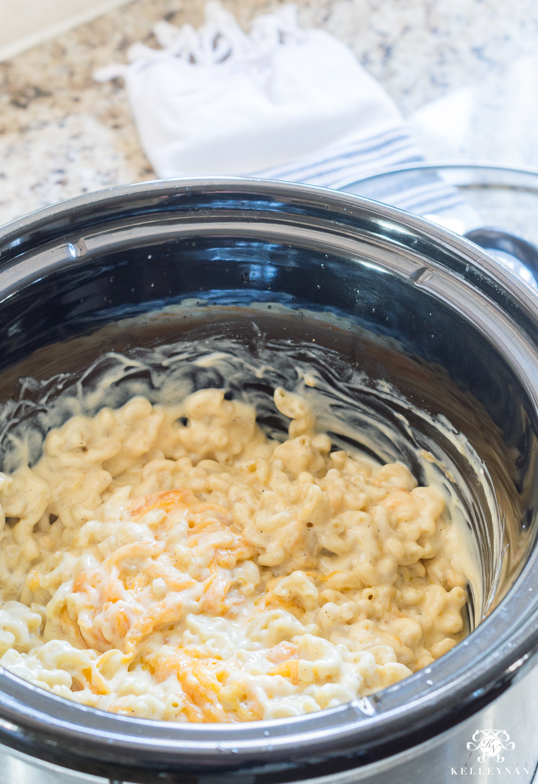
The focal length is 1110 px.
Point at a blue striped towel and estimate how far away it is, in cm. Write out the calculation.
Position in the image: (366, 169)
Endpoints: (257, 173), (459, 191)
Apparent span = √((459 - 257)² + (191 - 173)²) = 203 px
Real span ≈ 14.0 cm
Depth = focal length × real span / apparent span = 1110 × 14.0 / 203 = 76.6 cm
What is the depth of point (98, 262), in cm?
54.4
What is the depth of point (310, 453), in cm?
57.4
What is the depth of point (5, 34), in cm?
86.0
